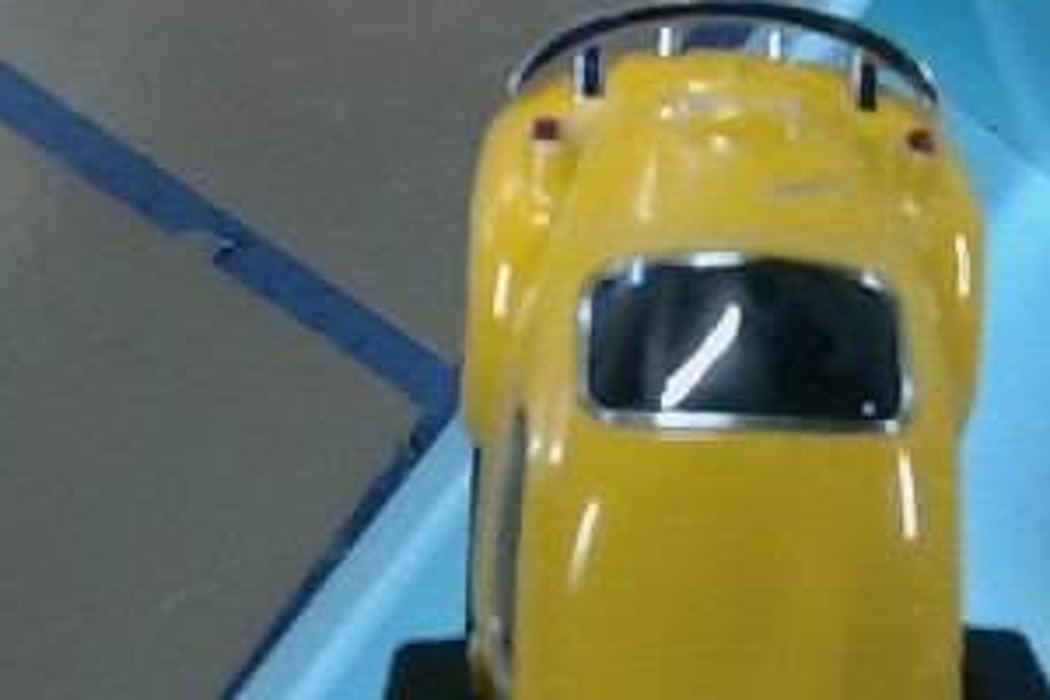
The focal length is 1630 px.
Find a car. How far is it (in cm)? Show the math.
Position in the image: (722, 218)
Edges: (476, 486), (955, 491)
Size in pixels = sqrt((955 - 476)^2 + (491 - 486)^2) = 479 px
Actual size ≈ 4.4 cm
Distance from the camera = focal length * actual size / size in pixels = 1630 * 4.4 / 479 = 15.0 cm
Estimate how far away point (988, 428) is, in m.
0.331
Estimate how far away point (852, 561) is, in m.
0.139
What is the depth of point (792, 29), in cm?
17.0
